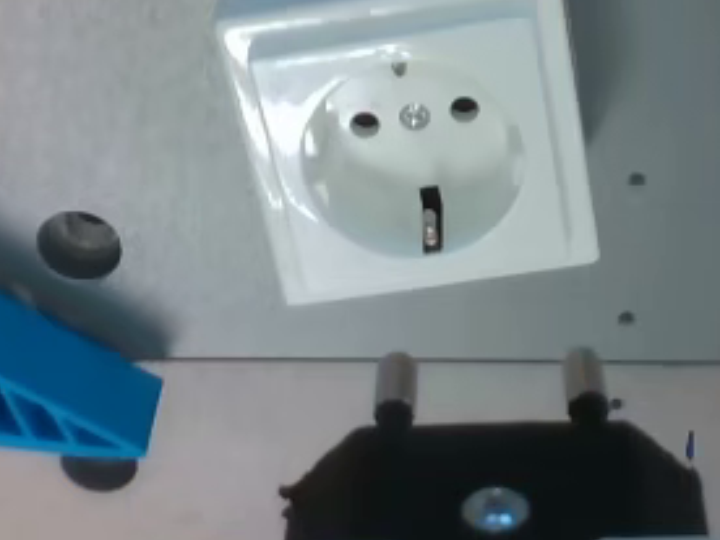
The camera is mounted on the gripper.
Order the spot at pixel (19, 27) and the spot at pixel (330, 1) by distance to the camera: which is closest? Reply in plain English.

In the comparison between the spot at pixel (19, 27) and the spot at pixel (330, 1), the closer to the camera is the spot at pixel (330, 1).

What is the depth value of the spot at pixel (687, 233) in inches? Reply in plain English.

The spot at pixel (687, 233) has a depth from the camera of 13.6in.

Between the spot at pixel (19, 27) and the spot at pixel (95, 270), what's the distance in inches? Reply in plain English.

The 3D distance between the spot at pixel (19, 27) and the spot at pixel (95, 270) comes to 2.4in.

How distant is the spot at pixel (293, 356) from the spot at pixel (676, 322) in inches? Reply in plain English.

From the spot at pixel (676, 322) to the spot at pixel (293, 356) it is 3.5in.

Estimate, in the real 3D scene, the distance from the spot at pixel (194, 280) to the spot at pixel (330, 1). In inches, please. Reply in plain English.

The distance separating the spot at pixel (194, 280) and the spot at pixel (330, 1) is roughly 4.1in.

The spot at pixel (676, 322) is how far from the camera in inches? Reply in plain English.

The estimated depth of the spot at pixel (676, 322) from the camera is 14.1in.

